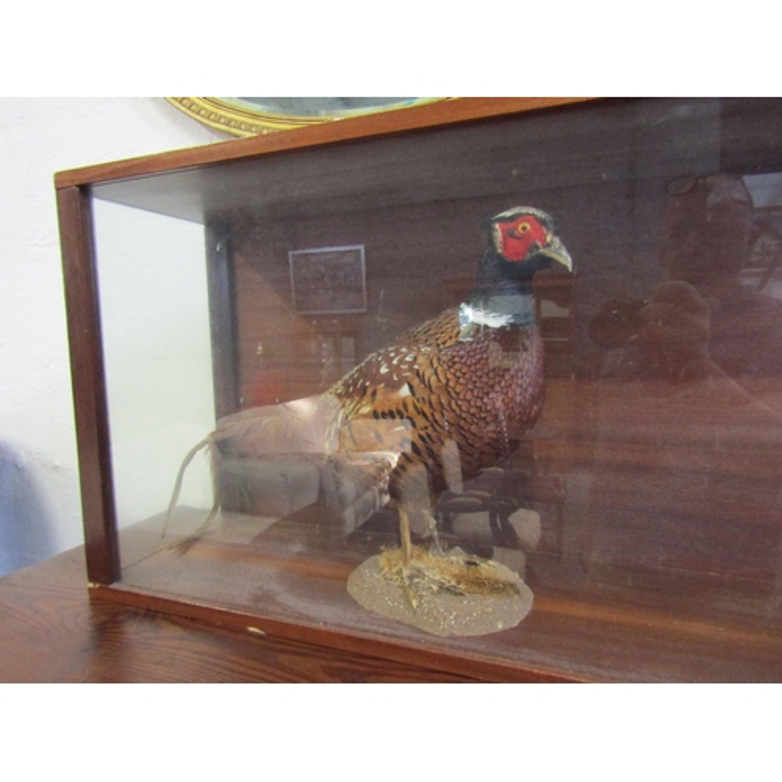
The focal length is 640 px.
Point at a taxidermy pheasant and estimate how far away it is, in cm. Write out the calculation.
Position in the image: (429, 394)
Endpoints: (210, 520), (570, 260)
Apparent span = sqrt((570 - 210)^2 + (520 - 260)^2) = 444 px
True span: about 44.0 cm
Depth = focal length * true span / apparent span = 640 * 44.0 / 444 = 63.4 cm
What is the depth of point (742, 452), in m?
0.62
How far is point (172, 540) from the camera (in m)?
0.79
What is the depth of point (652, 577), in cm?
66.1
